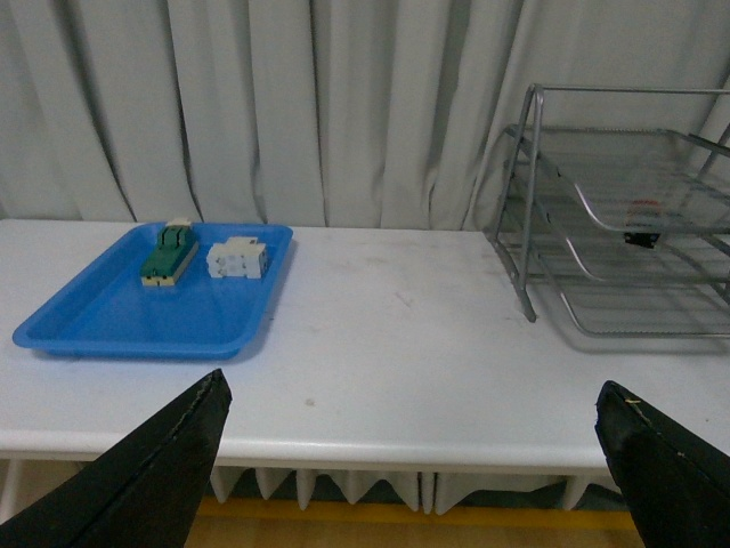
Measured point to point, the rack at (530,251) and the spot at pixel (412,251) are 18.2 centimeters apart.
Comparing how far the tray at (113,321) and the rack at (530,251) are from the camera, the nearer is the tray.
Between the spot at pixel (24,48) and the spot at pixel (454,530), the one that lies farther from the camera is the spot at pixel (454,530).
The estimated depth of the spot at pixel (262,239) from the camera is 73.8 centimeters.
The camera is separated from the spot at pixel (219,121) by 69.2 centimeters.
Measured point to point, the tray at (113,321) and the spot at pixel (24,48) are 42.2 centimeters apart.
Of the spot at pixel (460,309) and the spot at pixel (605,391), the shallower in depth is the spot at pixel (605,391).
